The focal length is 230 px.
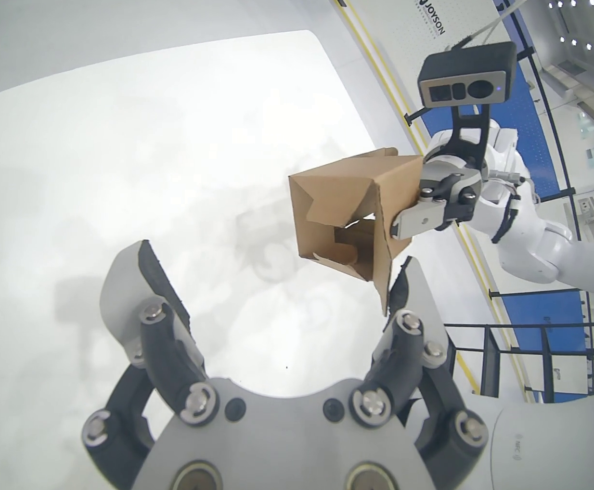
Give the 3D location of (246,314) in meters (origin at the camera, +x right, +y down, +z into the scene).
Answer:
(-0.062, 0.084, 0.276)

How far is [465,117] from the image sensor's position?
0.742 ft

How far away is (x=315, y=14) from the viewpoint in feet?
6.070

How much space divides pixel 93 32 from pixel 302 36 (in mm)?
868

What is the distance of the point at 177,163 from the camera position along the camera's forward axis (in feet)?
0.834

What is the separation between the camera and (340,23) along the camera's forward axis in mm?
2135

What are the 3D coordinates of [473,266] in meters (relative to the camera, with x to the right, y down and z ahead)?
(2.397, 0.295, 3.116)

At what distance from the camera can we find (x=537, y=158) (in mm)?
2199

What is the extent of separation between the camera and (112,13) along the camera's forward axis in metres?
0.785

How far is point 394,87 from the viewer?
2.566 meters

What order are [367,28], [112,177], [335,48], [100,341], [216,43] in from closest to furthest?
[100,341] → [112,177] → [216,43] → [335,48] → [367,28]

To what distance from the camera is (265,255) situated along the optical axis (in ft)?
1.028

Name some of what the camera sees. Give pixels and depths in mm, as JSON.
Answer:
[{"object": "carton", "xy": [330, 216], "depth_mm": 174}]

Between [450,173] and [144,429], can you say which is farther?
[450,173]

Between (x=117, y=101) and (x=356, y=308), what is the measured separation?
17.91 inches

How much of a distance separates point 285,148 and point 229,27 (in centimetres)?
134.4

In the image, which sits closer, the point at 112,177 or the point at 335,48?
the point at 112,177

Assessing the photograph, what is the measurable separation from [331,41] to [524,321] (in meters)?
4.328
